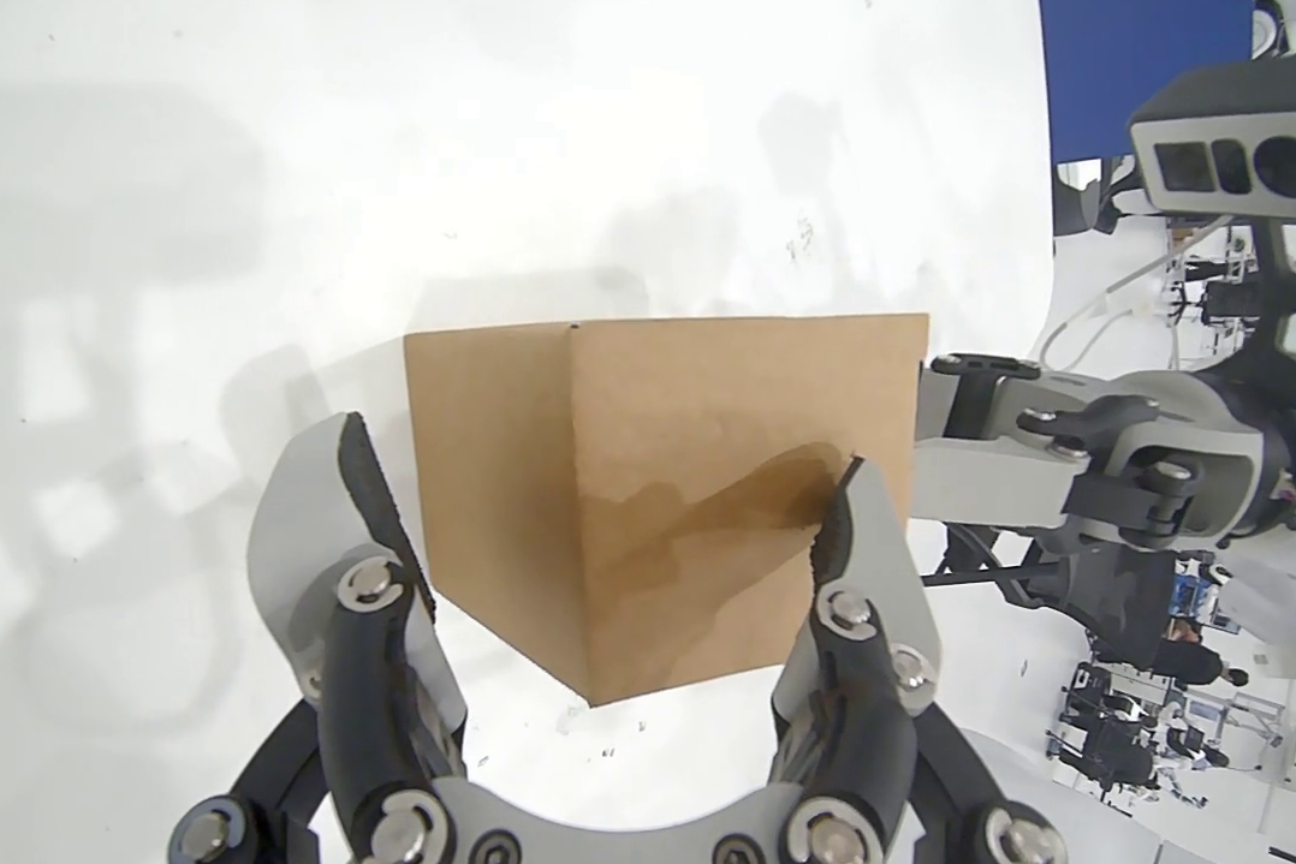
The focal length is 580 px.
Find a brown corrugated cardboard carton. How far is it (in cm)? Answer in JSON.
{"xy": [628, 492], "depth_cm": 10.5}
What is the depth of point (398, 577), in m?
0.086
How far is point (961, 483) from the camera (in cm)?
15.1
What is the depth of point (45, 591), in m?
0.120
